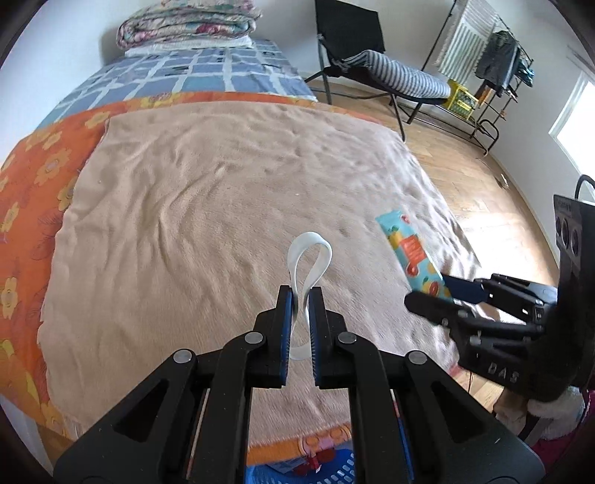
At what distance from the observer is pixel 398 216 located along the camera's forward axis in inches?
6.87

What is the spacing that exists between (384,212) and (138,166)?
1.183ft

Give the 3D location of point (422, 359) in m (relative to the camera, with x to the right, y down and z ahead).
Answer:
(0.042, 0.042, 0.061)

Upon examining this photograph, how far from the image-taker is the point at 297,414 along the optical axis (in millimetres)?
160

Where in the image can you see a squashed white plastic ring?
(309, 257)

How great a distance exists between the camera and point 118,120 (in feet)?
0.932

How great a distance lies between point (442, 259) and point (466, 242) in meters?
0.118

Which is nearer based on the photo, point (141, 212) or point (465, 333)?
point (465, 333)

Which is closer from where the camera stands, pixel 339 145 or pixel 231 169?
pixel 231 169

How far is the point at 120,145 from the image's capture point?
26.0 cm

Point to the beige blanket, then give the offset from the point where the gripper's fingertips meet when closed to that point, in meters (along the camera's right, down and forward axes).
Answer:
(208,208), offset (-0.102, -0.065, 0.114)

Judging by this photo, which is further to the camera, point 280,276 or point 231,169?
point 231,169

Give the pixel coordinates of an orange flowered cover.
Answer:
(34, 194)

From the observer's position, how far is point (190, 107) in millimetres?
341

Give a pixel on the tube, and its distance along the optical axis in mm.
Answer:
[412, 253], 161 mm

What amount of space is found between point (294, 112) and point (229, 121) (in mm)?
141

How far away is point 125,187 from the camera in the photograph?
0.226 metres

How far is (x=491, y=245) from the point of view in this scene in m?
0.945

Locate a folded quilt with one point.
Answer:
(189,26)

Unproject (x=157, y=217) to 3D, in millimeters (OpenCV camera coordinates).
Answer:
(-156, -19, 219)

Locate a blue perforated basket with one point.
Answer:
(335, 471)

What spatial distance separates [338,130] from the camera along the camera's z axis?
0.424 m

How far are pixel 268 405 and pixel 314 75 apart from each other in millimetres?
1367
